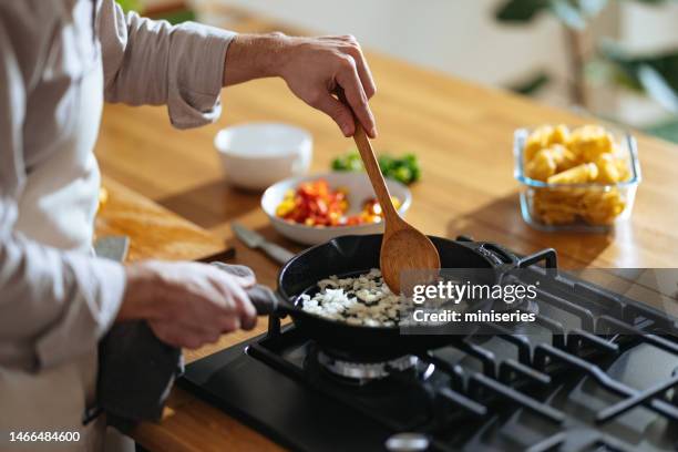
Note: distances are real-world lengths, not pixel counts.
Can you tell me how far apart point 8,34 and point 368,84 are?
583 mm

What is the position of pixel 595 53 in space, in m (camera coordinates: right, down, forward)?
(1.07, -0.72, 4.18)

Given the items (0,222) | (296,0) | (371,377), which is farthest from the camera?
(296,0)

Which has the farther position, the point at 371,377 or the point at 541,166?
the point at 541,166

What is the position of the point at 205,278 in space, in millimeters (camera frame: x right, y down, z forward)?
(-149, 59, 1114)

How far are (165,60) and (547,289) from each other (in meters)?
0.66

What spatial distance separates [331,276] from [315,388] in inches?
8.7

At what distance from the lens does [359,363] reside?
4.00ft

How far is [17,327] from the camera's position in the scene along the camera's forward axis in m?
1.02

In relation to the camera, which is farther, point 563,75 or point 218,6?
point 563,75

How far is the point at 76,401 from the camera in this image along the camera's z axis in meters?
1.21

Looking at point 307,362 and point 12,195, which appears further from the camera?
point 307,362

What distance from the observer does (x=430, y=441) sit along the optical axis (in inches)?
42.9

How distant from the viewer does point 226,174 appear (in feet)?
6.28

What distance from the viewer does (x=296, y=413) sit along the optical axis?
46.6 inches

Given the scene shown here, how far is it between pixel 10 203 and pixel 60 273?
0.29 ft

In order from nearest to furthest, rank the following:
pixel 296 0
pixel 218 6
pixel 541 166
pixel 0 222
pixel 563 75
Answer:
pixel 0 222 → pixel 541 166 → pixel 218 6 → pixel 296 0 → pixel 563 75

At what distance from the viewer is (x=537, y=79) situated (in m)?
4.22

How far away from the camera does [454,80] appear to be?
2432mm

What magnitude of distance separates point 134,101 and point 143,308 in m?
0.56

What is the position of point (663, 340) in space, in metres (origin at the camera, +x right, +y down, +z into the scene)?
(0.41, 0.15, 1.27)

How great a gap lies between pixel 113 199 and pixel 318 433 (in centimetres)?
86

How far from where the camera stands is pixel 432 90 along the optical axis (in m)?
2.38
